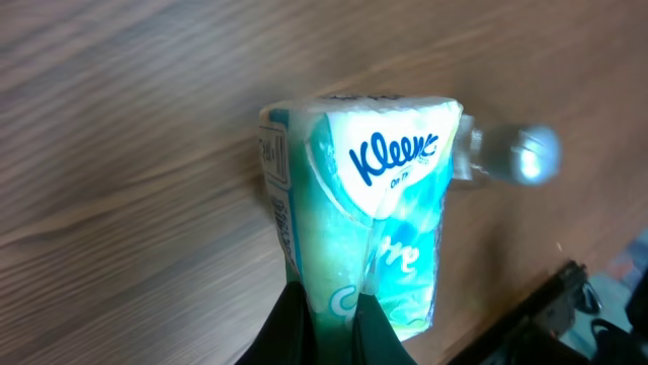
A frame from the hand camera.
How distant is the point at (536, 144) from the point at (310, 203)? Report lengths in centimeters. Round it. Around 14 cm, point to point.
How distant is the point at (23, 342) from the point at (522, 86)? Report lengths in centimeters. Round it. Around 51 cm, point to point.
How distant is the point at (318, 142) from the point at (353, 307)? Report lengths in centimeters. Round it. Around 4 cm, point to point.
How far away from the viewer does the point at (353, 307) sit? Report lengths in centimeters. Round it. Close to 8 cm.
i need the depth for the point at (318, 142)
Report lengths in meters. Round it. I'd estimate 0.07 m.
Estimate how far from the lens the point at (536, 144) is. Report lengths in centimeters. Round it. Maybe 16 cm.
